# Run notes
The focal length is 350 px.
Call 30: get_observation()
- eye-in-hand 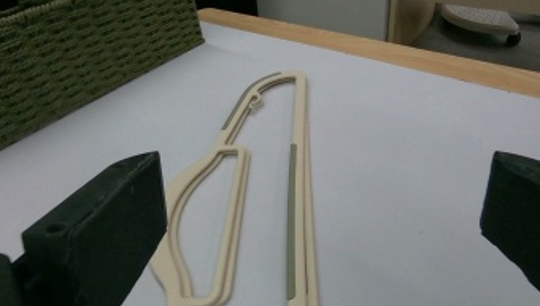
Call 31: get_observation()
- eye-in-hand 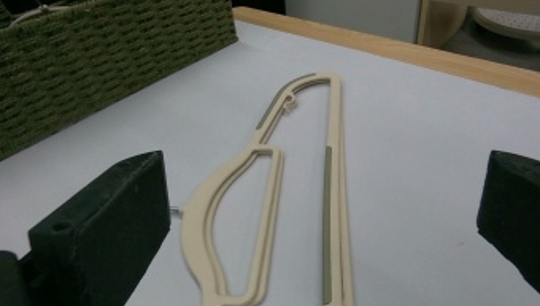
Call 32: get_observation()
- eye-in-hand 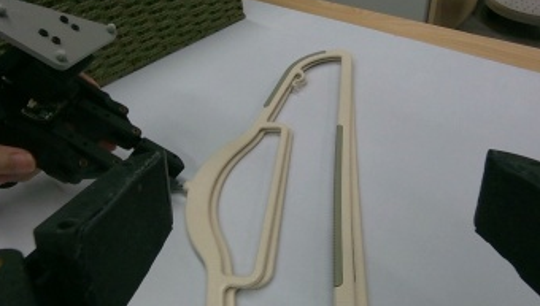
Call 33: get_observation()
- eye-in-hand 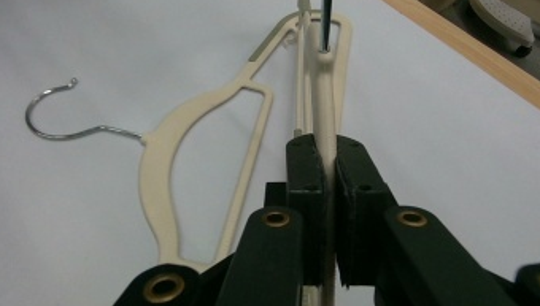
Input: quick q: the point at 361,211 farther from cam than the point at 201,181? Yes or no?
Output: No
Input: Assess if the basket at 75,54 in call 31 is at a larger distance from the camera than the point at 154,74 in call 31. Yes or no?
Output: No
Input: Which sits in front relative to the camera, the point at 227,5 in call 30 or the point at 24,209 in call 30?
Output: The point at 24,209 in call 30
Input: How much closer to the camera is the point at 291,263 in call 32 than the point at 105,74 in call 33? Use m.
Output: 0.04 m
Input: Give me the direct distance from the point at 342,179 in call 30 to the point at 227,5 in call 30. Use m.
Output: Around 1.41 m
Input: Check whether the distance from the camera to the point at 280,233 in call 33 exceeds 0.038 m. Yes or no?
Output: Yes
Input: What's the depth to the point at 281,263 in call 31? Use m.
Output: Around 0.25 m
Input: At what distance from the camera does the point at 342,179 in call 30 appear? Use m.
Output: Around 0.29 m
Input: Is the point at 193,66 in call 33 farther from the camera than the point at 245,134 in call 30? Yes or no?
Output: No
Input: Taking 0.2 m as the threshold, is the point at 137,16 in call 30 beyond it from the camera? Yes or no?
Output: Yes
